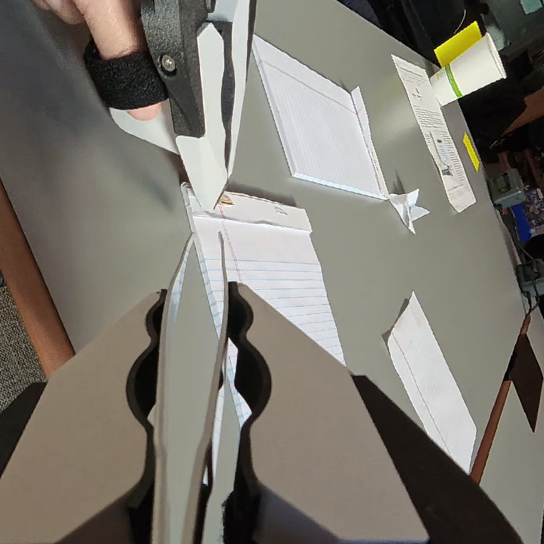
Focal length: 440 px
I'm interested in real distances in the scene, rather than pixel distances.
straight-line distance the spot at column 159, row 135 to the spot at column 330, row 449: 188 millimetres
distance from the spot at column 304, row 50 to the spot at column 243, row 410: 401 millimetres
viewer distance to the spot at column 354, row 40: 663 millimetres
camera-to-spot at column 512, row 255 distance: 1115 millimetres
